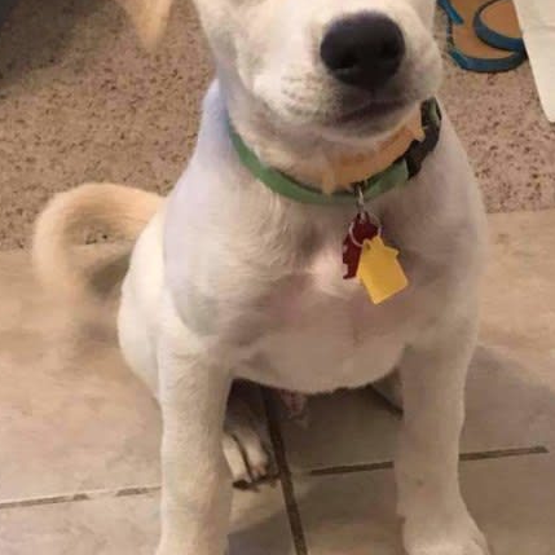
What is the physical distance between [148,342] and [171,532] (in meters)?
0.18

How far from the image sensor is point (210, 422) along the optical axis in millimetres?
1106

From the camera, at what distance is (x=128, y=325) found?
1.27 metres

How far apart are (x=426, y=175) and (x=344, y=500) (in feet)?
1.37

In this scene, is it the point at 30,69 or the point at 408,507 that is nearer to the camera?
the point at 408,507

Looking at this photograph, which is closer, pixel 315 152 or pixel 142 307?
pixel 315 152

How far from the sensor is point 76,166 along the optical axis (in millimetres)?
1808

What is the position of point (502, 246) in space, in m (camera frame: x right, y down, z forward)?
(0.28, -0.04, 1.62)

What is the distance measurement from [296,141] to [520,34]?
3.80 feet

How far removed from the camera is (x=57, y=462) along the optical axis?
1.35 metres

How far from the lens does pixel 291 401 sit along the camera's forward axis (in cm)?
136

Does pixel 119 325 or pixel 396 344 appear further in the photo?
pixel 119 325

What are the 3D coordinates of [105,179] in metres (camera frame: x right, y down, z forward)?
(-0.23, -0.13, 1.78)

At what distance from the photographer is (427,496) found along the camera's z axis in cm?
119

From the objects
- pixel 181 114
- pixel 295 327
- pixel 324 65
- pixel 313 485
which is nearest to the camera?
pixel 324 65

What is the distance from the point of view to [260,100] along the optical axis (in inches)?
35.8

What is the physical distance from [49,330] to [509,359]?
521 millimetres

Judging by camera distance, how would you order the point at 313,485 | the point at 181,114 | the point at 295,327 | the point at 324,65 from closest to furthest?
the point at 324,65 < the point at 295,327 < the point at 313,485 < the point at 181,114

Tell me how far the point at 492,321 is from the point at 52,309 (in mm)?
510

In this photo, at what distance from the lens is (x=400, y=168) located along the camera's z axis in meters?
1.00

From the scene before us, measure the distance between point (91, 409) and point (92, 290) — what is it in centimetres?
20

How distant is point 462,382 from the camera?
114 centimetres

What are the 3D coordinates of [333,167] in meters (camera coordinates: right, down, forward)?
(0.04, -0.08, 0.98)
